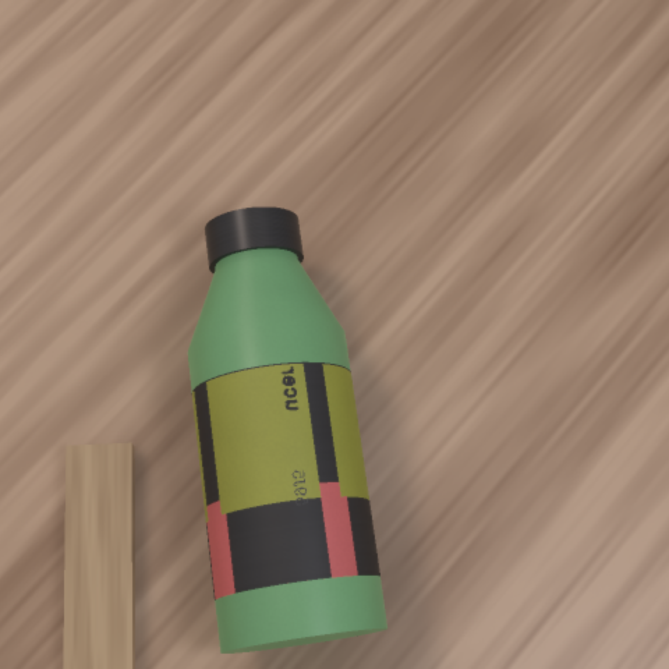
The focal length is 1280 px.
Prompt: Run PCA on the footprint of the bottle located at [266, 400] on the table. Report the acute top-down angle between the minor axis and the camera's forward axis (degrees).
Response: About 82°.

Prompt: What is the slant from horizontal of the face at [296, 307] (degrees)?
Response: About 35°.

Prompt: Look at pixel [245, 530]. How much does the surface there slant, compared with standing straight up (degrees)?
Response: About 59°.

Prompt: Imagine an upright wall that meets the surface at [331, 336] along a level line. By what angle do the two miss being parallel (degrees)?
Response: About 37°.

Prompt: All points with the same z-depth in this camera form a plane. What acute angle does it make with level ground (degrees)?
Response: About 16°.

